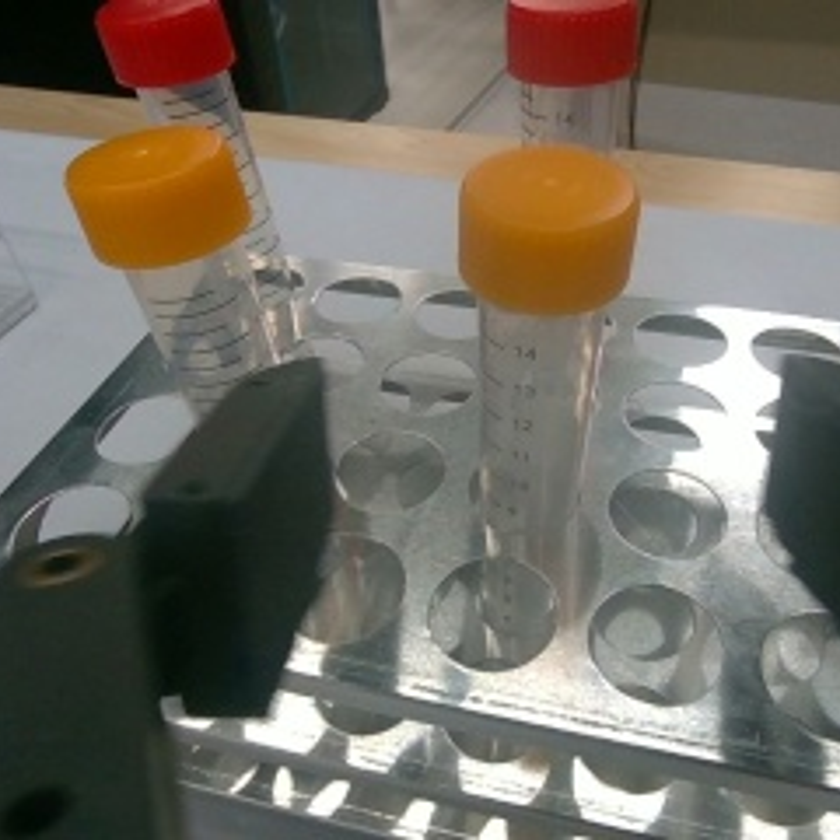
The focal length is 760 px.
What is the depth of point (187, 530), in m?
0.07
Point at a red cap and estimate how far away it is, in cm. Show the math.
Position in the image: (572, 36)
Edges: (509, 43), (635, 43)
Size in the image = 635 - 509 = 126 px
Physical size ≈ 2.0 cm
Distance from the camera = focal length * physical size / size in the image = 760 * 2.0 / 126 = 12.1 cm
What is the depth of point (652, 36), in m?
1.35
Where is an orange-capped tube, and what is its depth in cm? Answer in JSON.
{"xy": [551, 208], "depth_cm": 8.4}
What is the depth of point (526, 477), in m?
0.11
